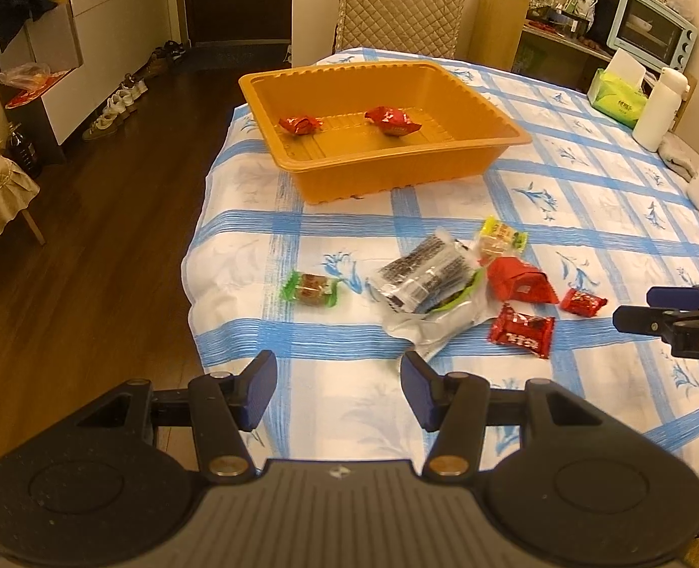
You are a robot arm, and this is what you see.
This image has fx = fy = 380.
Depth reading at the point at <153, 20>?
[A] 199.4 centimetres
[B] 126.8 centimetres
[C] 80.6 centimetres
[A] 199.4 centimetres
How long would a straight line from the point at <153, 20> to the point at <257, 99> be?
[A] 438.8 centimetres
[B] 697.4 centimetres
[C] 173.7 centimetres
[D] 276.1 centimetres
[D] 276.1 centimetres
quick q: the point at <71, 250> under 68 centimetres from the cam?
[A] Yes
[B] No
[B] No
Q: distance between the point at <404, 235> and the point at <71, 250>?
[A] 143.8 centimetres
[B] 290.6 centimetres
[C] 587.5 centimetres
[D] 71.1 centimetres
[A] 143.8 centimetres
Of the point at <257, 99> and the point at <306, 270>, which sits deeper in the scene?
[A] the point at <306, 270>
[B] the point at <257, 99>
[B] the point at <257, 99>
What distance is the point at <404, 235> from the camera at?
[A] 72.9 centimetres
[B] 33.3 centimetres
[B] 33.3 centimetres
